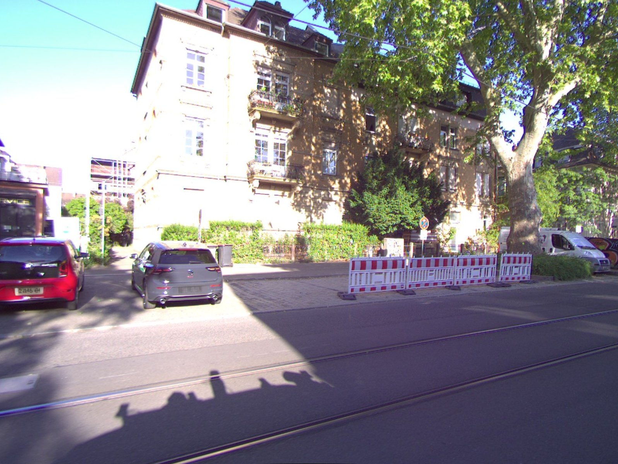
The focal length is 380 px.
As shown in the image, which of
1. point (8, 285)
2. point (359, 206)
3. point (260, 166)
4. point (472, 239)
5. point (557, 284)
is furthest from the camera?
point (472, 239)

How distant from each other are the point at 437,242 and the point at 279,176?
1444cm

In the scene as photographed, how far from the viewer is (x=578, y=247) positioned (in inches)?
728

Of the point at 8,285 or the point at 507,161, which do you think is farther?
the point at 507,161

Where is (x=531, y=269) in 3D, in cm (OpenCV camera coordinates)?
(942, 152, 1600)

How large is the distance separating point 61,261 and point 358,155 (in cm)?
2208

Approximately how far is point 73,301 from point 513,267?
46.6 ft

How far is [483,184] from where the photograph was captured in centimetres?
3485

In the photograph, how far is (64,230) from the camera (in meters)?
18.5

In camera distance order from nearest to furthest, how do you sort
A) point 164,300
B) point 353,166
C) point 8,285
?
1. point 8,285
2. point 164,300
3. point 353,166

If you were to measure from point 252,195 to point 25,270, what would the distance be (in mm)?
15649

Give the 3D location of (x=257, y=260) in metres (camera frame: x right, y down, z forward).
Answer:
(-2.69, 1.42, 19.66)

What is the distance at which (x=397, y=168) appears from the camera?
2458 cm

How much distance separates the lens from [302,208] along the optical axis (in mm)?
24701

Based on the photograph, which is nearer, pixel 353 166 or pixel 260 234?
pixel 260 234

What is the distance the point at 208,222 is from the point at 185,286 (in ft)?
34.9

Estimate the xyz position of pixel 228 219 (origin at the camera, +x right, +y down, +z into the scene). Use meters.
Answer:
(-4.05, -0.59, 19.27)

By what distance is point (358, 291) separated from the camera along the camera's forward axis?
1095 centimetres

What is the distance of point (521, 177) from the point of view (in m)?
17.9

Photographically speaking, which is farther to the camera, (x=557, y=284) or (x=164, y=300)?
(x=557, y=284)

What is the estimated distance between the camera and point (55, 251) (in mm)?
8020

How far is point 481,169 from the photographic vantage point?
1354 inches

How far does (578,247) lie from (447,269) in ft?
34.3
